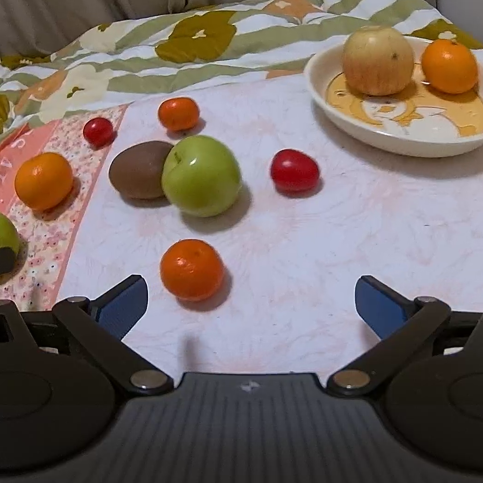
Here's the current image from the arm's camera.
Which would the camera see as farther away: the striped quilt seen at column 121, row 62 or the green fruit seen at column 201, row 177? the striped quilt
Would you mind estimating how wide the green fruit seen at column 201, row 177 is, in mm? 55 mm
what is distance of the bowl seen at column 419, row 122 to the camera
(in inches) 10.6 in
